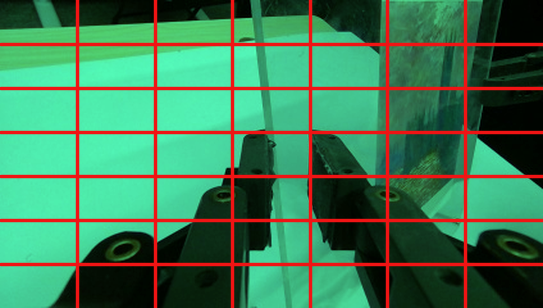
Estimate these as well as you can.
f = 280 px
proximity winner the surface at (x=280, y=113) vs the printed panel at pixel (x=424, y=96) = The surface at (x=280, y=113).
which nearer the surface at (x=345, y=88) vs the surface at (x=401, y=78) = The surface at (x=345, y=88).
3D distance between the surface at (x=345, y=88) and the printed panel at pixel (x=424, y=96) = 8.9 centimetres.
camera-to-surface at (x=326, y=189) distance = 8.8 centimetres.
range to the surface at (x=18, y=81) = 27.4 centimetres.
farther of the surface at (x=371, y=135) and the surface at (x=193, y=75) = The surface at (x=193, y=75).
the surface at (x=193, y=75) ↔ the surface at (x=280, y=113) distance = 29.6 centimetres.
